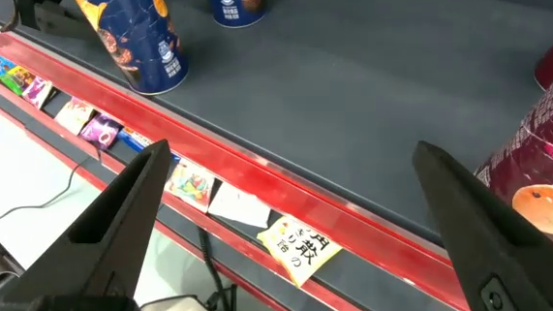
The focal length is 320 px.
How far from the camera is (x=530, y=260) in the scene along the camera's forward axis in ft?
0.234

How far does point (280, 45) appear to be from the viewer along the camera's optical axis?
0.334 meters

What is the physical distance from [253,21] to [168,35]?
0.120m

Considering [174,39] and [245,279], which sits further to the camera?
[245,279]

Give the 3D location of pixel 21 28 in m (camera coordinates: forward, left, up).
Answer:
(0.403, 0.332, 0.165)

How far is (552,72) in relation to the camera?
0.269 metres

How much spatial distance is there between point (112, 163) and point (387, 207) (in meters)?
0.759

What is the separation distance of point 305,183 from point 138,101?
0.192 meters

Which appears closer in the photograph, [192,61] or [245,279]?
[192,61]

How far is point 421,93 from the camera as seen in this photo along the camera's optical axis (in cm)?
28.4

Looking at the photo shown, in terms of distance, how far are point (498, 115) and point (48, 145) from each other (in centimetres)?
152.5

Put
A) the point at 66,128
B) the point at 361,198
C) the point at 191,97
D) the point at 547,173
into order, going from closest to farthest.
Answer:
the point at 547,173 < the point at 361,198 < the point at 191,97 < the point at 66,128

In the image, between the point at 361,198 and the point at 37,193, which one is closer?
the point at 361,198

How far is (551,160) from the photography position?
0.458 feet

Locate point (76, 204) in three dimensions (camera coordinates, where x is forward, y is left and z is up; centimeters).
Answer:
(126.2, 81.6, -20.2)

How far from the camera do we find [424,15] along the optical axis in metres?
0.348

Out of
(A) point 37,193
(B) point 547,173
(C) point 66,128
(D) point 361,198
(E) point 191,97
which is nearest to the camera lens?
(B) point 547,173

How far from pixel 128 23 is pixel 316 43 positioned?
0.181m

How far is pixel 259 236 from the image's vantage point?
63.2cm

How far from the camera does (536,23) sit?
330mm

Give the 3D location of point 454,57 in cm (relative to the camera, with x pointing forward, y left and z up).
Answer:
(30.8, -16.9, 9.3)

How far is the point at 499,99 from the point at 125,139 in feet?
2.523

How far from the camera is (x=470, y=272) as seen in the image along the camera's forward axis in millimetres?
88
